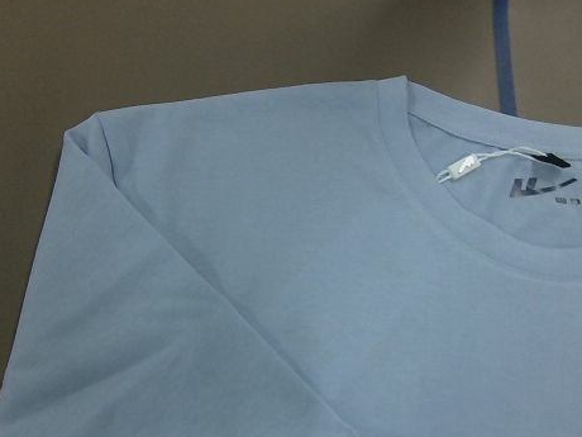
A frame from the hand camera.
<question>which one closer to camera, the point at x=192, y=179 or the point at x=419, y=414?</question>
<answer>point at x=419, y=414</answer>
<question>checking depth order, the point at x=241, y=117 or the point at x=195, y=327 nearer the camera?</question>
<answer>point at x=195, y=327</answer>
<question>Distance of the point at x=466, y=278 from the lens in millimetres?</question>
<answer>285</answer>
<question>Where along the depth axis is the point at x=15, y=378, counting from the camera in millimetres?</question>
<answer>242</answer>
